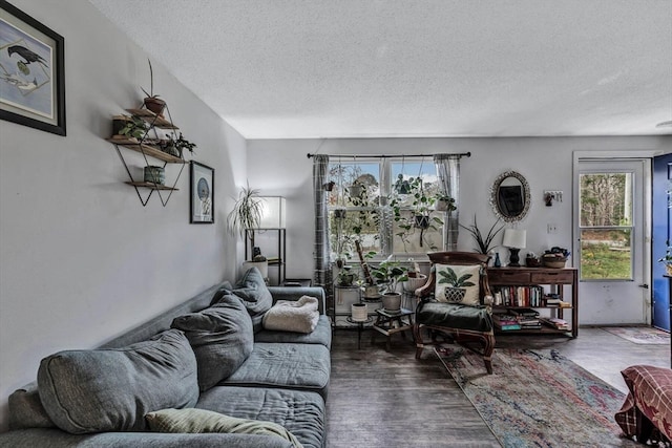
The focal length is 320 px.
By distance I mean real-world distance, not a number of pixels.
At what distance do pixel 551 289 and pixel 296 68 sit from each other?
4.05 meters

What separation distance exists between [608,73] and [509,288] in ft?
7.78

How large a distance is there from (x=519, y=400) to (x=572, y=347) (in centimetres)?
155

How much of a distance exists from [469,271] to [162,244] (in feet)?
9.77

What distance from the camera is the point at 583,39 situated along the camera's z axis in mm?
1914

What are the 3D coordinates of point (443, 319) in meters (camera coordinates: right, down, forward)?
(1.05, 0.93, 3.14)

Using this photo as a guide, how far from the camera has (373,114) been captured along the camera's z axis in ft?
10.7

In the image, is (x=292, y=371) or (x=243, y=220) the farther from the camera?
(x=243, y=220)

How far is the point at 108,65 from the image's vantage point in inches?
66.8

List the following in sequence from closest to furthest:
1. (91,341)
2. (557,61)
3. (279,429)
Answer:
1. (279,429)
2. (91,341)
3. (557,61)

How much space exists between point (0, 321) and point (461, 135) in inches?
170

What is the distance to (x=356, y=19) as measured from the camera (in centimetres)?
171

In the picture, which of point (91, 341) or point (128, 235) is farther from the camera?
point (128, 235)

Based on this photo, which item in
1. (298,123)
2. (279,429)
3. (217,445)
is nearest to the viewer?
(217,445)

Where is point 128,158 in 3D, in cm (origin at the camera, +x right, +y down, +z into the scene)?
(-119, -37, 184)

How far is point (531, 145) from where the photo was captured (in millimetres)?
4180

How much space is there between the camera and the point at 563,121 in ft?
11.5

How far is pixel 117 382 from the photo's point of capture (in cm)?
122

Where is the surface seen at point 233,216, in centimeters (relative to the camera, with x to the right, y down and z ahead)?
(-116, -8, 365)

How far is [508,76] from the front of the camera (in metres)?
2.40

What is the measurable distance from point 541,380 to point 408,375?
1132mm

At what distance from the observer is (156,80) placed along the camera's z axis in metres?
2.16
